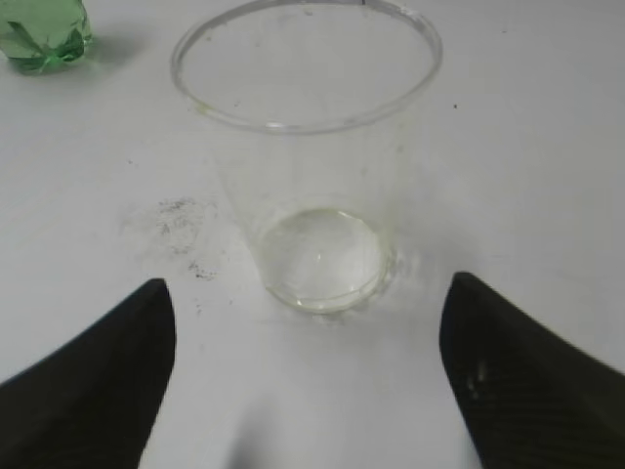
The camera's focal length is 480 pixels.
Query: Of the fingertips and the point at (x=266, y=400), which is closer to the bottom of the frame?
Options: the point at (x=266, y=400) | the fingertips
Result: the point at (x=266, y=400)
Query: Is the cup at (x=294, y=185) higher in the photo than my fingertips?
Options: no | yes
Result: yes
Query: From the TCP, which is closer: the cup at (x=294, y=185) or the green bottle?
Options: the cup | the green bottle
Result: the cup
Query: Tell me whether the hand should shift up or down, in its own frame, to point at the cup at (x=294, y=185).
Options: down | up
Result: up
